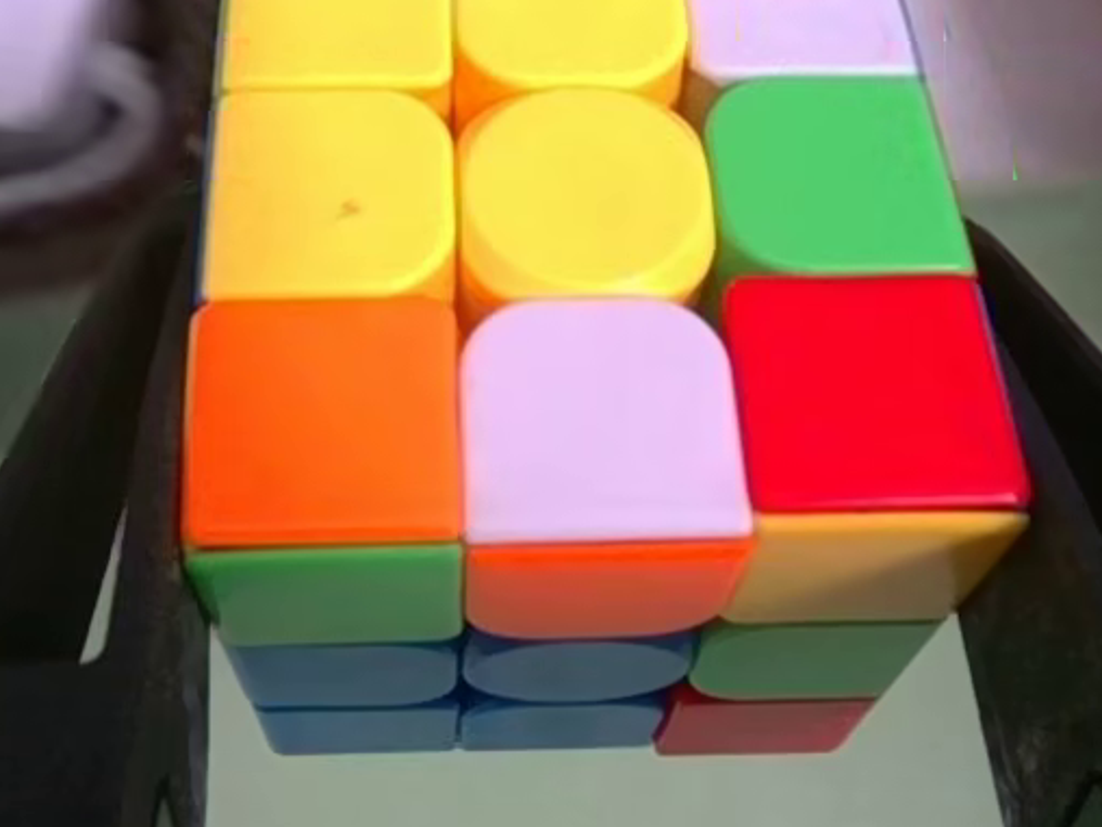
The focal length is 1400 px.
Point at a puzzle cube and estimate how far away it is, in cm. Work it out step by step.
Position in the image: (606, 476)
Edges: (189, 338), (990, 338)
Span in pixels = 990 - 189 = 801 px
Physical span ≈ 5.9 cm
Depth = focal length × physical span / span in pixels = 1400 × 5.9 / 801 = 10.3 cm
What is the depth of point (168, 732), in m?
0.09
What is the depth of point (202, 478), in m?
0.10
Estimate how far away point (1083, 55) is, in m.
0.36
